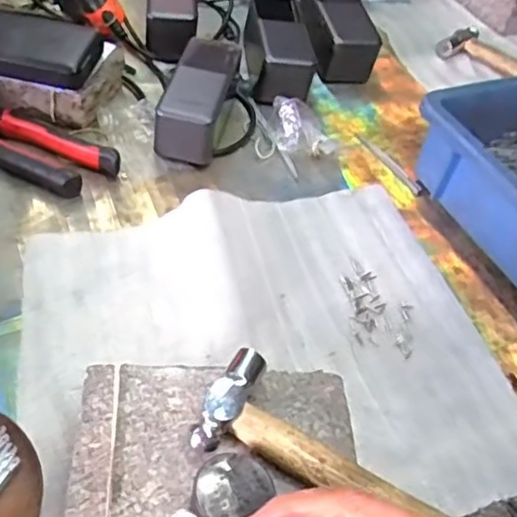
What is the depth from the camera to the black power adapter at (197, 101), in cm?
59.0
